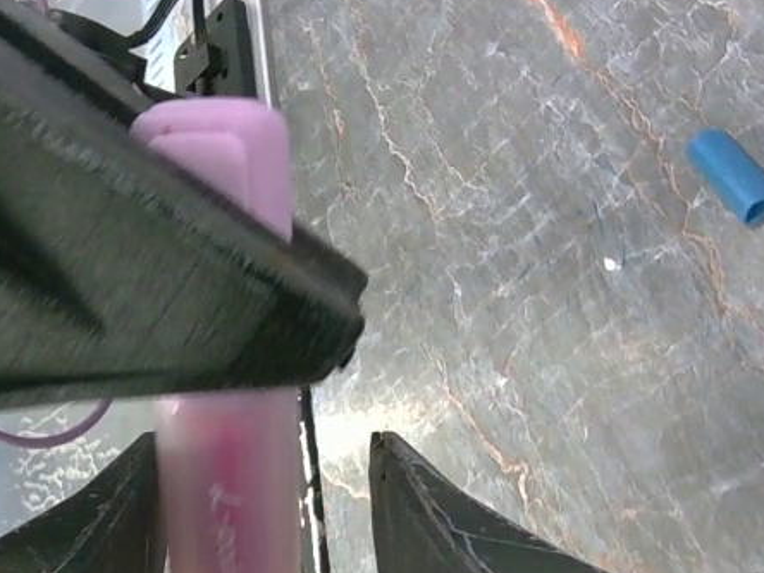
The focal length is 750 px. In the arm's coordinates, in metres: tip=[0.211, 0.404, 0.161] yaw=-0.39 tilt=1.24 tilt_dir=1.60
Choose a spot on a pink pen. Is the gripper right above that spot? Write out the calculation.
Pink pen: pixel (229, 449)
Spot straight below the gripper: (270, 445)
Offset right in the picture ≈ 0.021 m, ignoring height (the point only appears left of the landing spot because of the viewpoint)
Offset up in the picture ≈ -0.002 m
Picture right, in the arm's axes = (cos(yaw), sin(yaw)) = (cos(-0.39), sin(-0.39)) = (0.925, -0.380)
Picture up, in the arm's axes = (-sin(yaw), cos(yaw)) = (0.380, 0.925)
Move = offset right × picture right + offset up × picture up = 0.021 × (0.925, -0.380) + (-0.002) × (0.380, 0.925) = (0.019, -0.010) m
Target = tip + move = (0.211, 0.404) + (0.019, -0.010) = (0.230, 0.394) m
Distance to move = √(0.019² + (-0.010)²) = 0.021 m
Lined up (within 0.02 m)? 0.021 ≥ 0.02, so no
